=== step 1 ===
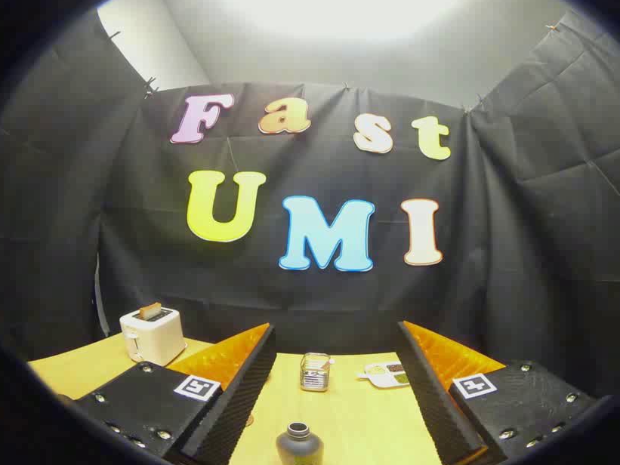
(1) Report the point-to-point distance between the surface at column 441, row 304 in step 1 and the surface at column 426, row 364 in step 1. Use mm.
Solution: about 837 mm
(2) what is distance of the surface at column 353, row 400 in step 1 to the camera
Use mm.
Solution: about 443 mm
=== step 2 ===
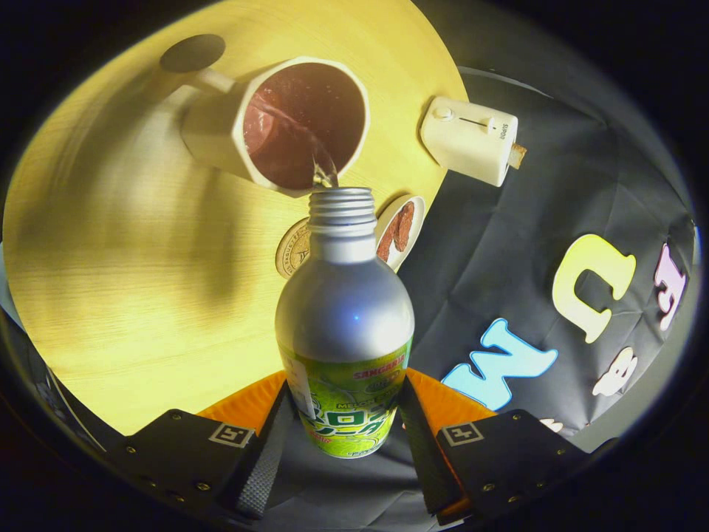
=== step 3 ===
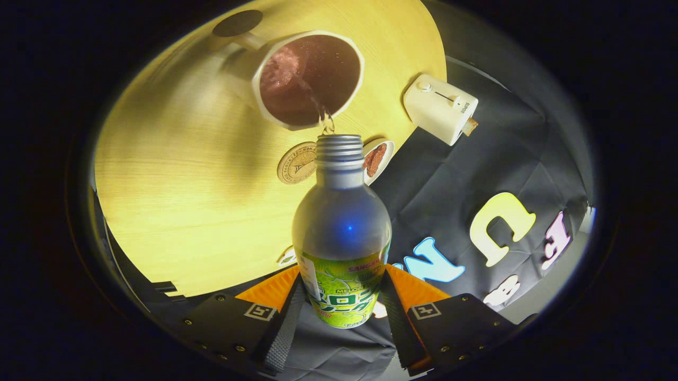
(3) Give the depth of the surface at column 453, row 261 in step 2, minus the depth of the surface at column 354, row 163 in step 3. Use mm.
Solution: 557 mm
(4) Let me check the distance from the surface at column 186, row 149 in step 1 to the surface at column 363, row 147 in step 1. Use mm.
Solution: about 769 mm
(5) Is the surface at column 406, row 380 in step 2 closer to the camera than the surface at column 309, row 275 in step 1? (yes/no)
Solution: yes
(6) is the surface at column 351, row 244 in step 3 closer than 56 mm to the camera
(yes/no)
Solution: no
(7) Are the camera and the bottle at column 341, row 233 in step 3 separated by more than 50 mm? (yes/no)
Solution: yes
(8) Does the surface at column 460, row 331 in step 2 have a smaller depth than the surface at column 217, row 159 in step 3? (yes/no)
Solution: no
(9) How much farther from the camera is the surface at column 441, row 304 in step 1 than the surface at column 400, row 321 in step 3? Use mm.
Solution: 705 mm
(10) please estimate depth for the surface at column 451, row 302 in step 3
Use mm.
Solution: about 64 mm
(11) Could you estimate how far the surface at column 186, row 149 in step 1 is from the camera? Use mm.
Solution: about 957 mm
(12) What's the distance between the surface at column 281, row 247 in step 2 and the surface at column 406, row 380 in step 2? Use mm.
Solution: about 203 mm
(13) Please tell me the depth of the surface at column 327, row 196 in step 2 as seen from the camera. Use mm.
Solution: about 84 mm
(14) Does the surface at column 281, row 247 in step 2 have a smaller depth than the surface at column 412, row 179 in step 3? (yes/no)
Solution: yes
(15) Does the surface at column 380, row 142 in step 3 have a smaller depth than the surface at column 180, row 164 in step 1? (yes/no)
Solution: yes
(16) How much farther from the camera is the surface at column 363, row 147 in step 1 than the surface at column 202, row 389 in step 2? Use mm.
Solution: 658 mm
